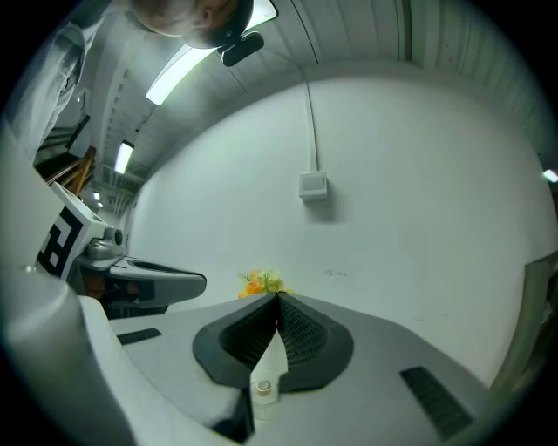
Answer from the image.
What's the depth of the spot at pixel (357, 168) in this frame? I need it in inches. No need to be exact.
It's about 15 inches away.
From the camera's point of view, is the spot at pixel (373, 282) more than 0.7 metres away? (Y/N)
N.
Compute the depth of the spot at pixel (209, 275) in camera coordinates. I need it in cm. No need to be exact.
The spot at pixel (209, 275) sits about 53 centimetres away.
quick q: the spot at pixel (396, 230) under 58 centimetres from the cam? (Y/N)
Y.
